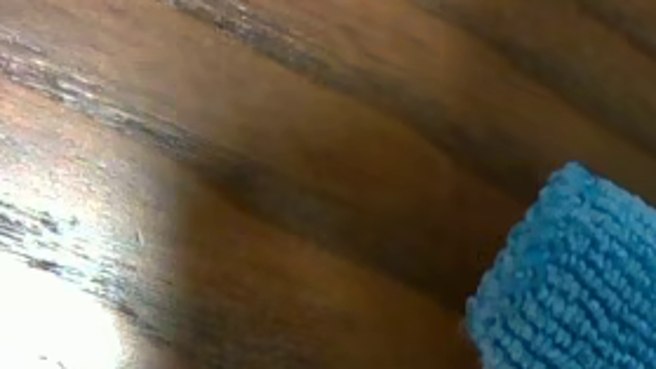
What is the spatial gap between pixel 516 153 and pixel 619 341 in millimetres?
25

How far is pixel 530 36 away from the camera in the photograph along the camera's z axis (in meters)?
0.09

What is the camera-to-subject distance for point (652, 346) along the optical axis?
81 millimetres

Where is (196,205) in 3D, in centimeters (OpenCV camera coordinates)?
(-1.4, 0.2, 9.0)

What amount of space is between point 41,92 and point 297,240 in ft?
0.10

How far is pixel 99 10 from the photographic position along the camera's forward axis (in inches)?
3.39

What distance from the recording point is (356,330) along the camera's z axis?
0.09 meters

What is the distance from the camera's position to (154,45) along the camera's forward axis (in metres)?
0.09

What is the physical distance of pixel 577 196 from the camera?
8.4 centimetres

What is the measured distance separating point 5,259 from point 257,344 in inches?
1.12

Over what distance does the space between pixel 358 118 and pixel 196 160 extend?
0.061 feet

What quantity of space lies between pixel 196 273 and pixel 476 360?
0.04 meters

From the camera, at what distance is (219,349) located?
0.09m

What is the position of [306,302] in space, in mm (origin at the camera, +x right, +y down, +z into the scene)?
(-2, 14, 93)

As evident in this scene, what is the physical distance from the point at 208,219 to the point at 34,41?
25 mm

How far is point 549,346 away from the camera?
8.2cm

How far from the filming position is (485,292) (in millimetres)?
88

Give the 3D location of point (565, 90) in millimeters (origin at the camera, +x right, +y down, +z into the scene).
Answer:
(28, -11, 89)
